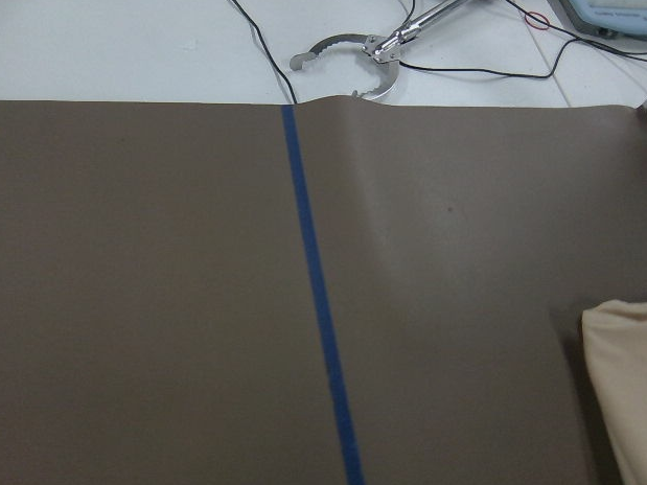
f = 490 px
<question>Which is farther out, the point at (233, 36) or the point at (348, 174)?</question>
<answer>the point at (233, 36)</answer>
<question>Which is farther out, the point at (373, 51) or the point at (132, 395)?</question>
<answer>the point at (373, 51)</answer>
<question>Which is farther out, the point at (568, 461) or the point at (547, 286)?</question>
<answer>the point at (547, 286)</answer>
<question>Find the distance between the point at (372, 266) and the camera.</question>
<answer>about 36.0 cm</answer>
<question>How far apart are the point at (568, 461) and the point at (373, 51) in real space, point to point?</question>
<answer>about 49.9 cm</answer>
<question>If you measured straight from the point at (233, 36) to the point at (132, 395) with a ruler, what would you get?</question>
<answer>about 47.6 cm</answer>
